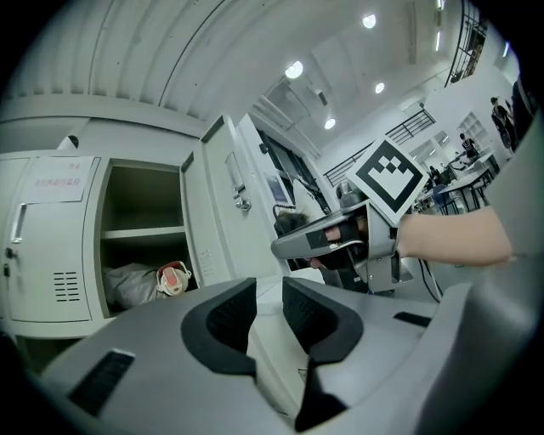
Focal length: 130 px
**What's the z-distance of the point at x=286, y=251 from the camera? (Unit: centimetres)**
16.1

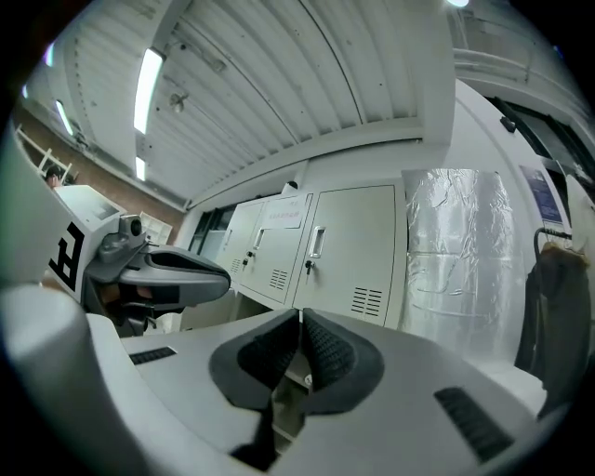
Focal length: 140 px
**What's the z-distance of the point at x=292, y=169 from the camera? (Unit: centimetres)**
155.1

